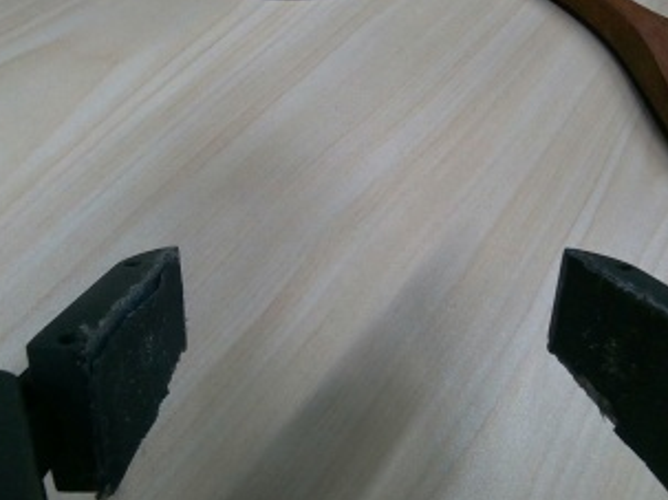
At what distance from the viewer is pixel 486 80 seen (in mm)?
182

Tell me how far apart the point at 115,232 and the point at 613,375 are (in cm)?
12.6

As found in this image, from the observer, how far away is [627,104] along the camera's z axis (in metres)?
0.189

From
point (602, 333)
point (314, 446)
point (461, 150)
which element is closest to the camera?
point (602, 333)

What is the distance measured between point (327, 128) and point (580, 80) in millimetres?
108

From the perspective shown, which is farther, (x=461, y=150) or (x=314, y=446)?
(x=461, y=150)

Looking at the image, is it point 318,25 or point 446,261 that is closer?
point 446,261

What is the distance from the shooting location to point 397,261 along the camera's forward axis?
14.7 centimetres

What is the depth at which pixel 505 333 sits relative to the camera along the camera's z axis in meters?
0.144

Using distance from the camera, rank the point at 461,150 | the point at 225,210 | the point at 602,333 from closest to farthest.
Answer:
the point at 602,333 < the point at 225,210 < the point at 461,150

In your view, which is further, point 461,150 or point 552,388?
point 461,150

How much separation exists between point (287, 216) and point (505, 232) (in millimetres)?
72

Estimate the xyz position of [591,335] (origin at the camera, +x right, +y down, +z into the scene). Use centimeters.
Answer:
(4.6, 1.5, 8.6)

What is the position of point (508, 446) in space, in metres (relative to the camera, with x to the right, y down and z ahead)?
(0.048, 0.054, 0.132)

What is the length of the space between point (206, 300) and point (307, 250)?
3.3 cm

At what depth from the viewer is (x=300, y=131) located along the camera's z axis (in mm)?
160

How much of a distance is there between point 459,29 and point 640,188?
9.1 centimetres

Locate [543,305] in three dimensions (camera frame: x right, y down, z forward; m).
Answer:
(0.065, 0.017, 0.150)

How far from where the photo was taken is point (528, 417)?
0.136 meters

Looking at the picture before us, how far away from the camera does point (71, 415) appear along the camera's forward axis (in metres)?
0.064

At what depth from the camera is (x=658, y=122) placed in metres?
0.188

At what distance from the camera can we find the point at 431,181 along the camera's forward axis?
16.1 centimetres

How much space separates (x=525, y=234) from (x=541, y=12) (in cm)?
10.9
